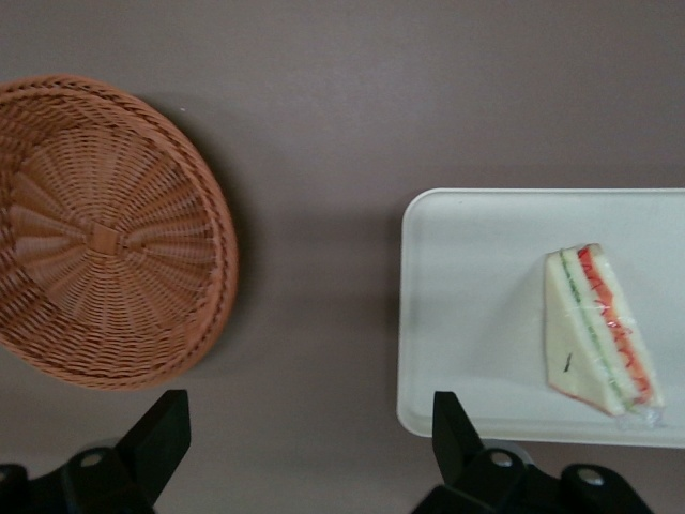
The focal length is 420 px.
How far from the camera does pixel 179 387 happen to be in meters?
0.468

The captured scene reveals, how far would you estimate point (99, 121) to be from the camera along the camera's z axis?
379 millimetres

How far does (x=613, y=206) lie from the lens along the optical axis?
0.374m

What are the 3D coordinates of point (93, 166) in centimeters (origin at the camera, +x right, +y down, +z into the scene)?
(-24.0, -9.2, 39.4)

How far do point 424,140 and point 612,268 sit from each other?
21.5 centimetres

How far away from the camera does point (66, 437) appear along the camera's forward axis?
0.505 meters

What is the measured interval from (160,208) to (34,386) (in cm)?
28.8

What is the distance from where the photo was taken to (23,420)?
50.3 centimetres

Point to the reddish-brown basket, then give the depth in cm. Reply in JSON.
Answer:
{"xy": [96, 236], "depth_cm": 41.4}

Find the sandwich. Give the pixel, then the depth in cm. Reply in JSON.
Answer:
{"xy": [599, 330], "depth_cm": 34.3}

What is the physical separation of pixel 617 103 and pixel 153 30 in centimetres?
41.1

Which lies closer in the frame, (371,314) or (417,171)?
(417,171)

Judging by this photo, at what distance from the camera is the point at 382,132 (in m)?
0.376

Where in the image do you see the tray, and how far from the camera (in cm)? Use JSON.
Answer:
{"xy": [471, 321], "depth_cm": 41.6}

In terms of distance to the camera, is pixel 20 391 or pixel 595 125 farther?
pixel 20 391

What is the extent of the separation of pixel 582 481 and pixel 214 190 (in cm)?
31.8

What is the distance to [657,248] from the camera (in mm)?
380

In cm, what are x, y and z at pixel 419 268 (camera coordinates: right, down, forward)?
(7.2, 0.5, 40.6)

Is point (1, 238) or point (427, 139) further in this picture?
point (1, 238)

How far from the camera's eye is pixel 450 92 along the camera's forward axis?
0.363 metres
